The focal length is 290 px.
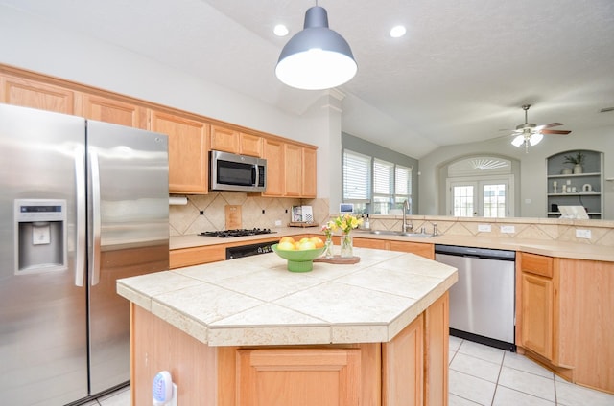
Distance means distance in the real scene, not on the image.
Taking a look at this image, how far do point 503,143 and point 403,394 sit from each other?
7.75 meters

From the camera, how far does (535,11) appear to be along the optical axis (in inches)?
98.6

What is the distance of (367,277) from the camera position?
1.29 meters

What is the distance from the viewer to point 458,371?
85.8 inches

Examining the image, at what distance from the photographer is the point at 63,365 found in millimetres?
1697

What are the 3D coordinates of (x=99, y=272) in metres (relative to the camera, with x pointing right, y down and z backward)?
(-1.29, 0.43, -1.81)

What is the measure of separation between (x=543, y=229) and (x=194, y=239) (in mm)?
3293

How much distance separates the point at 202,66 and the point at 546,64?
3.94 meters

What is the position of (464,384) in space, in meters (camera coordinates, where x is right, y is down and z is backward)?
(1.10, 1.26, -2.02)

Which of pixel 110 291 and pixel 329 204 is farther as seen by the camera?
pixel 329 204

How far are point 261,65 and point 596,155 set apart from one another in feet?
24.2

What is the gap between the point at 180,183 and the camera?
2688 millimetres

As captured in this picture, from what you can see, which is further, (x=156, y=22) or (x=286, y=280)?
(x=156, y=22)

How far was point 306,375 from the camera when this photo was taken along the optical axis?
0.85m

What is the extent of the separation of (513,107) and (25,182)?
620 centimetres

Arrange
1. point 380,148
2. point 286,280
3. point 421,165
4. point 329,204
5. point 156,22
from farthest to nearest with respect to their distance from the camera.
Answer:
1. point 421,165
2. point 380,148
3. point 329,204
4. point 156,22
5. point 286,280

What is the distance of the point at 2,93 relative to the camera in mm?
1744

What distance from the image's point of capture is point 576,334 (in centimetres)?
202

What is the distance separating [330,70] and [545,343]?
2.49m

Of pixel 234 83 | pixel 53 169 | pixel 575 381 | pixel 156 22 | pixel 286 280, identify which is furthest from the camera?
pixel 234 83

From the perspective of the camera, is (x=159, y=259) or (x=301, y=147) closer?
(x=159, y=259)

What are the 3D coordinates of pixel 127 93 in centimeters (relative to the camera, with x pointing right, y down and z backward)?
(-163, -99, -262)

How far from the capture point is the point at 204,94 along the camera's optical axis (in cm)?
326
